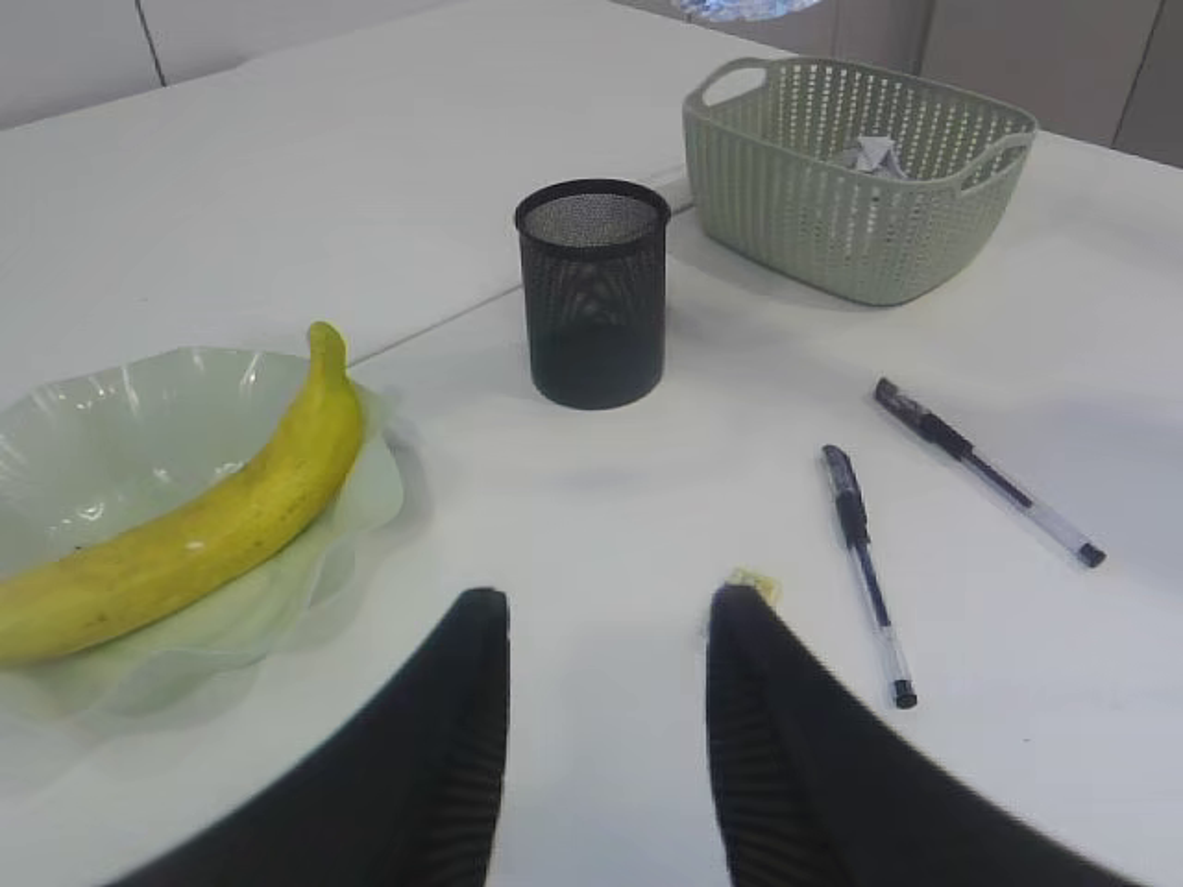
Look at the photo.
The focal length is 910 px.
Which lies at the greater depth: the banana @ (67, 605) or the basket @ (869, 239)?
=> basket
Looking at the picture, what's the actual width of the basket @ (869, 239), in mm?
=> 210
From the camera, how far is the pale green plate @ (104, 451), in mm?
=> 453
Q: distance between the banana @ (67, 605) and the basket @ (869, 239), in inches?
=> 17.8
